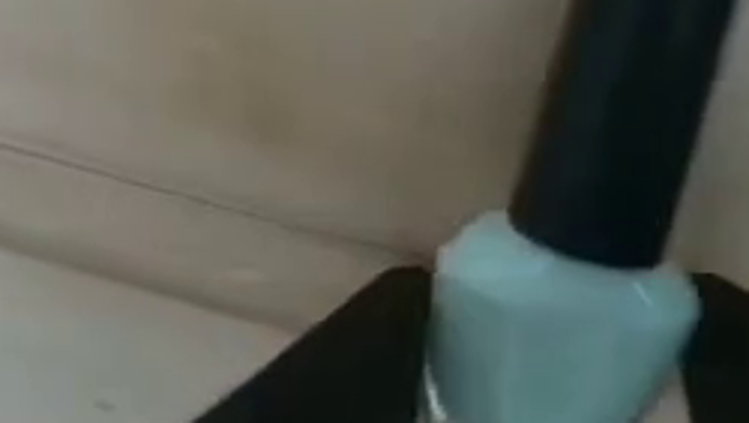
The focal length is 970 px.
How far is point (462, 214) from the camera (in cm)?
9.3
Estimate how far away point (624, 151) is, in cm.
8.0
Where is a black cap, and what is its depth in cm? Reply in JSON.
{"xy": [633, 61], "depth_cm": 7.8}
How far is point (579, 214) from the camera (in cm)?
8.2
